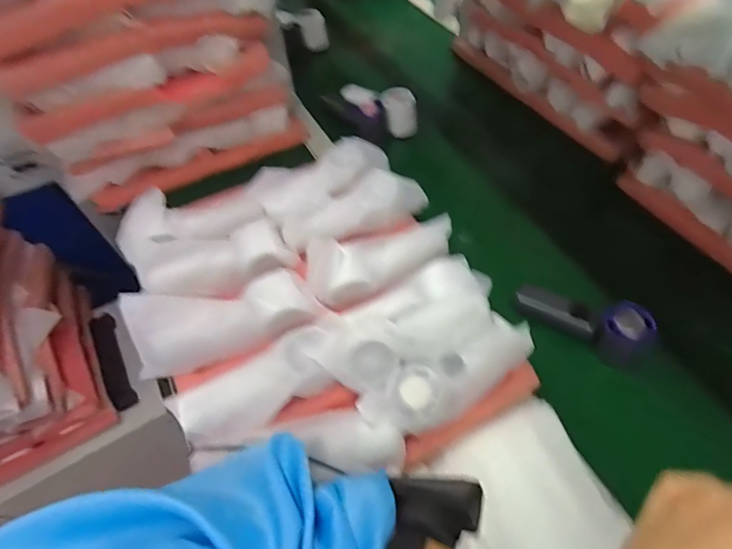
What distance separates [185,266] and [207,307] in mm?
88

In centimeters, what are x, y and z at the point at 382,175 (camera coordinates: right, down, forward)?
(2.3, -12.9, 55.0)

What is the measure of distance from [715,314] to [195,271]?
0.674 m

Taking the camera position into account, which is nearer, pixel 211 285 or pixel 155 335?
pixel 155 335

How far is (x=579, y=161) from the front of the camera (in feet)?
2.586

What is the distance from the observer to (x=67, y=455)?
31.02 inches

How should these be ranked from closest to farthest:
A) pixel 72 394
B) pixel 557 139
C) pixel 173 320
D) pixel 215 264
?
1. pixel 173 320
2. pixel 215 264
3. pixel 72 394
4. pixel 557 139

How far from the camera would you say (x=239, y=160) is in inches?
28.77

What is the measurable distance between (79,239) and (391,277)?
2.378 feet

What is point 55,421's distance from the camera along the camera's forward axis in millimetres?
732

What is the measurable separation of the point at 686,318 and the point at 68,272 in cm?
108.8

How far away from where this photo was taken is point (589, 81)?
0.660 metres

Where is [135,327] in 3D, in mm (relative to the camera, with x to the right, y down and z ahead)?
(-230, 52, 459)

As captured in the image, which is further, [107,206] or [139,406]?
[139,406]

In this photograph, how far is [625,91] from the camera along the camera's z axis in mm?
597

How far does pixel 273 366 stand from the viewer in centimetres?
42.8

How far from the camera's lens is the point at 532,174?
88.9 centimetres

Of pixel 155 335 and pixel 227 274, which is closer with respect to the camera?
pixel 155 335

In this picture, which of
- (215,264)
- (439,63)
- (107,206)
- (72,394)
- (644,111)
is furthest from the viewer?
(439,63)

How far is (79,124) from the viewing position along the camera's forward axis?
1.944ft

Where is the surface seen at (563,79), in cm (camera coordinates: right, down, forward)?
(34.0, -33.6, 69.5)

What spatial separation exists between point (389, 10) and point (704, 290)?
119.2 centimetres

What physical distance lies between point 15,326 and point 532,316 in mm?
731
